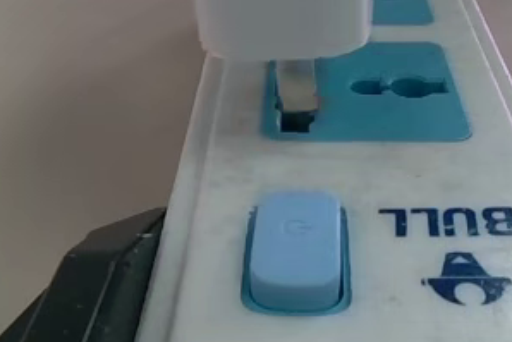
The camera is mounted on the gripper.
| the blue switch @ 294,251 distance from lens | 3 inches |
